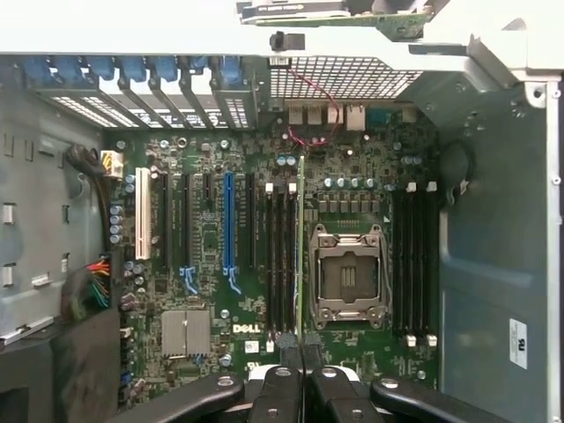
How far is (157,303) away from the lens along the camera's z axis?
0.335m

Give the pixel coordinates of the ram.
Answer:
(301, 248)

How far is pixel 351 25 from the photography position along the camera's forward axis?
11.33 inches

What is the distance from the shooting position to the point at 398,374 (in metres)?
0.343

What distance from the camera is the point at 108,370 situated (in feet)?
0.950

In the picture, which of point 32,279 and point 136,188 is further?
point 136,188

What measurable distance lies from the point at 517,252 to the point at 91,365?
32.0 centimetres

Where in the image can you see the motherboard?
(212, 265)

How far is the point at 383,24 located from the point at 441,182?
0.512 feet

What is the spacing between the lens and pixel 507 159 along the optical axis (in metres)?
0.244

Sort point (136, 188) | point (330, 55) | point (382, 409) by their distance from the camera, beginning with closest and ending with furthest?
point (382, 409), point (330, 55), point (136, 188)

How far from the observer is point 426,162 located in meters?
0.345

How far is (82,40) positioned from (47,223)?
13.7cm

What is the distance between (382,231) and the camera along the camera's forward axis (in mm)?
343

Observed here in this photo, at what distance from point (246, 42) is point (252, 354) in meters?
0.275

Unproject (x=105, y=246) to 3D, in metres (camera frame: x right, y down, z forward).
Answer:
(-0.170, 0.030, 0.334)

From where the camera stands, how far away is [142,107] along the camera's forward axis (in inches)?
10.60

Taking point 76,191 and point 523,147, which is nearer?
point 523,147

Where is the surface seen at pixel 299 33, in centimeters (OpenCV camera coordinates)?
(1.0, -10.0, 19.1)

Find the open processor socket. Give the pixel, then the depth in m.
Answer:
(348, 274), 0.340 m
